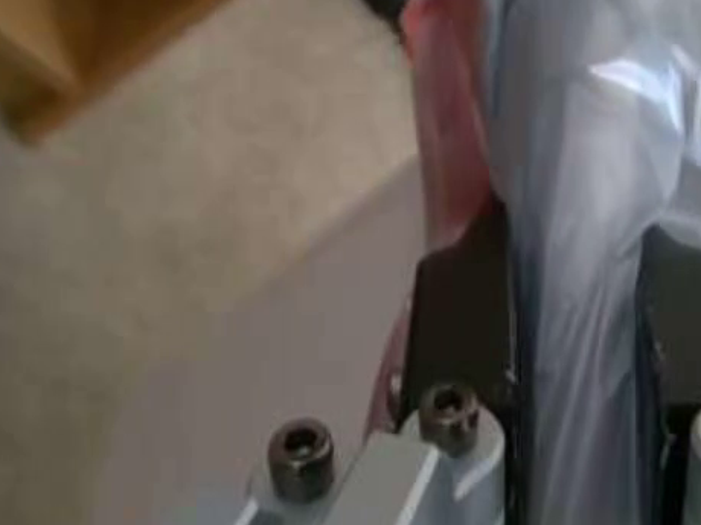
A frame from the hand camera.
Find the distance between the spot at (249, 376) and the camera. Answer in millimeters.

around 643mm

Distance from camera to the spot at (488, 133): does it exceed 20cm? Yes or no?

no

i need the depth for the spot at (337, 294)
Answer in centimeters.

around 74.1cm

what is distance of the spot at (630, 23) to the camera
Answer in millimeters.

around 111mm

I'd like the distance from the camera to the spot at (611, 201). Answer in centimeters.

around 10.6cm

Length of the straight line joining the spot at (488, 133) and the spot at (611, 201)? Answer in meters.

around 0.024m

